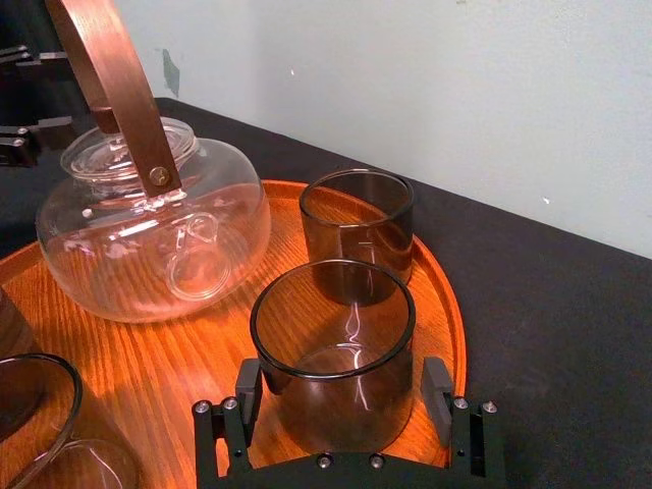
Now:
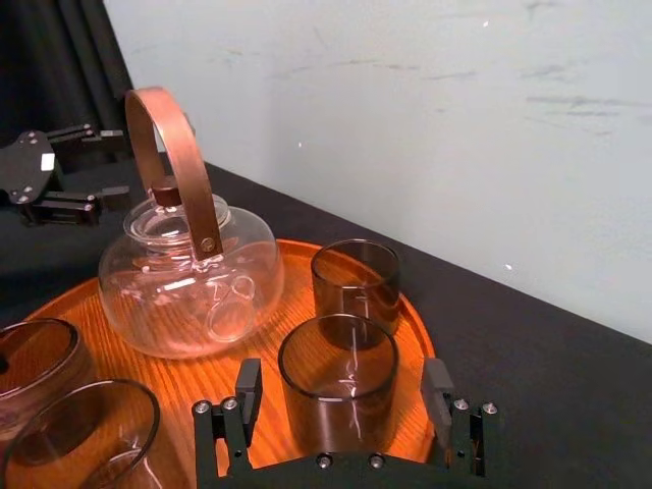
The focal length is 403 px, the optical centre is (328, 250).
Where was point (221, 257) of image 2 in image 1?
[182, 193]
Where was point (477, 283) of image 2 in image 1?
[506, 223]
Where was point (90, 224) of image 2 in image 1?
[25, 165]
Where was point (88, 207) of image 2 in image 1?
[18, 142]
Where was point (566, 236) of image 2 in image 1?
[625, 156]
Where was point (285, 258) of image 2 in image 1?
[275, 201]
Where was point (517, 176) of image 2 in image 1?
[560, 82]
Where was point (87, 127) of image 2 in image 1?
[22, 49]
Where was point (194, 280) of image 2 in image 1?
[152, 224]
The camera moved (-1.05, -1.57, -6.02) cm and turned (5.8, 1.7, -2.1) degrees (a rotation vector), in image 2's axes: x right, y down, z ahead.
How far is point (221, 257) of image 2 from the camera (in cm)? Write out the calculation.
Same point in image 1: (182, 193)
Lens distortion: small
Corrected for the turn = (182, 193) rotated by (-5.8, -1.7, 2.1) degrees = (171, 228)
Shift in x = 171 − 221 = -50 px
Pixels from centre = 171 − 328 = -157 px
Depth = (focal length × move right − pixels from centre × move ahead) / shift = (403 × (-1.05) − (-157) × (-6.02)) / (-50) = (-423.15 − 945.14) / (-50) = -1368.29 / (-50) = 27.4 cm
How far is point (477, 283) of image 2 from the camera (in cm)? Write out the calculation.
Same point in image 1: (506, 223)
Lens distortion: small
Corrected for the turn = (506, 223) rotated by (-5.8, -1.7, 2.1) degrees = (492, 270)
Shift in x = 492 − 477 = 15 px
Pixels from centre = 492 − 328 = 164 px
Depth = (focal length × move right − pixels from centre × move ahead) / shift = (403 × (-1.05) − 164 × (-6.02)) / 15 = (-423.15 − (-987.28)) / 15 = 564.13 / 15 = 37.6 cm
